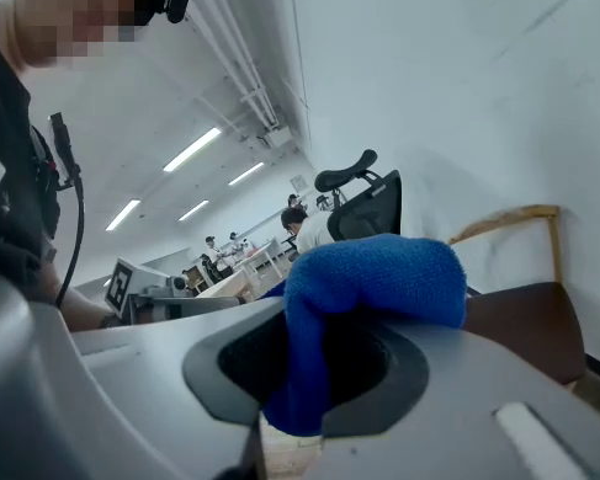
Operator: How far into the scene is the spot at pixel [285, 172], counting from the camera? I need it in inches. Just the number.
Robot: 198.2
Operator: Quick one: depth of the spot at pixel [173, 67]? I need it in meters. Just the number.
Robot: 1.612
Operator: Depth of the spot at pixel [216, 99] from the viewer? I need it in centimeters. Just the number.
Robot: 256.8
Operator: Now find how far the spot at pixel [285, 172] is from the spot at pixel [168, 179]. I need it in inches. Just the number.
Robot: 120.8
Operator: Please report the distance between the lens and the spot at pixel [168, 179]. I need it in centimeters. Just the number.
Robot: 387.3
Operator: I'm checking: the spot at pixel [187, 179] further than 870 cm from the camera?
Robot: no
